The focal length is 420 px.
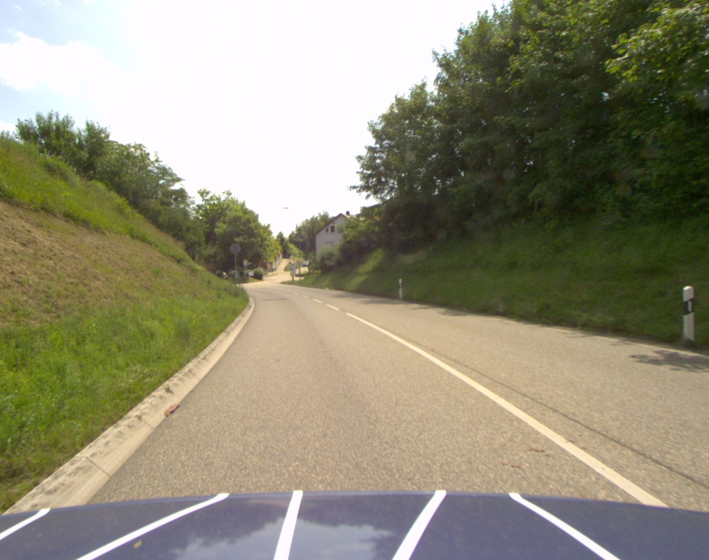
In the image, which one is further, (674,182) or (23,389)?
(674,182)

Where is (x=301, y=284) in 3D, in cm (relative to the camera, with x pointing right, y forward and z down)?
(-633, 4710, 50)

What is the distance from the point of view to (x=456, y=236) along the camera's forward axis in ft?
83.1

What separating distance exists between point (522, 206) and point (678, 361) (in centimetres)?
1289

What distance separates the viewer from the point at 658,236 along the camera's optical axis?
12164 millimetres

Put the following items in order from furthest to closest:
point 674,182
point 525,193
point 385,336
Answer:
point 525,193 → point 674,182 → point 385,336

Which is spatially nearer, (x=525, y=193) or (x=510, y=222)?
(x=525, y=193)

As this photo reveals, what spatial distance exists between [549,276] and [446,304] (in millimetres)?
4819

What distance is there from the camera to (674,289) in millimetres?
10406

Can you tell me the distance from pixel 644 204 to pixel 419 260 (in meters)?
14.4

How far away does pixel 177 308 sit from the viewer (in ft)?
39.1

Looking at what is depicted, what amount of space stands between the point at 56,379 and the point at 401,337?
774cm

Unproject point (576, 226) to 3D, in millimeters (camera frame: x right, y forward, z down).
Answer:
(7764, 16490, -1907)

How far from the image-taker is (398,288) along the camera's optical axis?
83.1 ft

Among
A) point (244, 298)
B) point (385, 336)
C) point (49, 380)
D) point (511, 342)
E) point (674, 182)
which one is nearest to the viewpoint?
point (49, 380)

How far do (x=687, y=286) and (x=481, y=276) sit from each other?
27.5 ft

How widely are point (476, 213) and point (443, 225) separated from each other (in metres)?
4.16

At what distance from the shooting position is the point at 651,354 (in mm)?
8488

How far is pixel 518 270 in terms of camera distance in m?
16.3

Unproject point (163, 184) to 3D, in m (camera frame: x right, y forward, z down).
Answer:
(-20.30, 42.04, -10.01)

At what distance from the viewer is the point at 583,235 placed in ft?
49.9

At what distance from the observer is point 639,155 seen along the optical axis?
13.4 metres

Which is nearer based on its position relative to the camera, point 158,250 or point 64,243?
point 64,243
